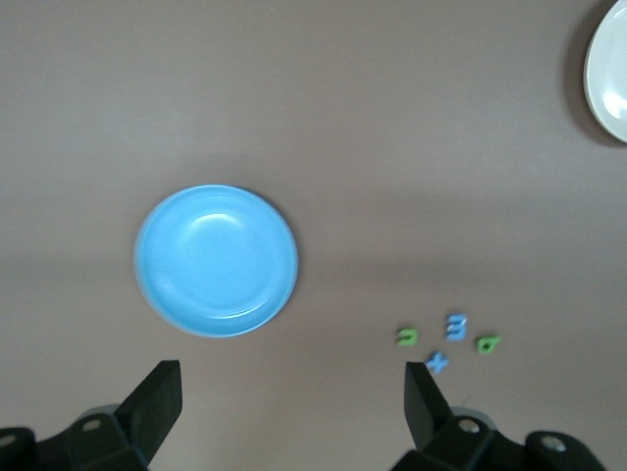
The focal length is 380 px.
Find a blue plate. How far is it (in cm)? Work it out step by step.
Position in the image: (217, 257)
Edges: (134, 261), (297, 261)
Apparent size = 297 - 134 = 163 px
Physical size ~ 20.4 cm
Depth = focal length * physical size / apparent size = 380 * 20.4 / 163 = 47.6 cm
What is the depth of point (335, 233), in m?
0.509
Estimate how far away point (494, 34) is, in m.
0.470
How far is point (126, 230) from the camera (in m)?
0.491
